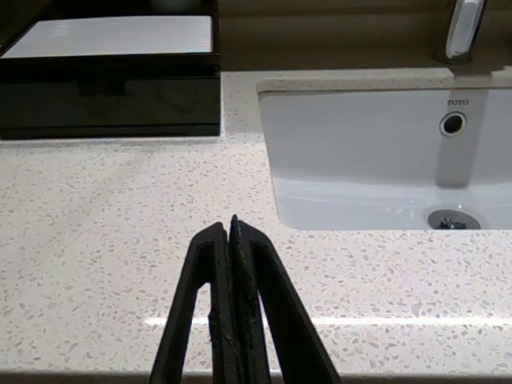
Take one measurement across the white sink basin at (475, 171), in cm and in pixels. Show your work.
True span ≈ 15.3 cm
Opposite edges: (475, 89), (476, 218)
Span in pixels = √((476 - 475)² + (218 - 89)²) = 129 px
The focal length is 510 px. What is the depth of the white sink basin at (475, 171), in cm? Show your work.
Distance = focal length × true span / span in pixels = 510 × 15.3 / 129 = 60.5 cm
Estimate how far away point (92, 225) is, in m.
0.382
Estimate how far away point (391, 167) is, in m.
0.649
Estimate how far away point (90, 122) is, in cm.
48.3
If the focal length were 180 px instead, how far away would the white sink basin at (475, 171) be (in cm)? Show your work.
Distance = focal length × true span / span in pixels = 180 × 15.3 / 129 = 21.3 cm
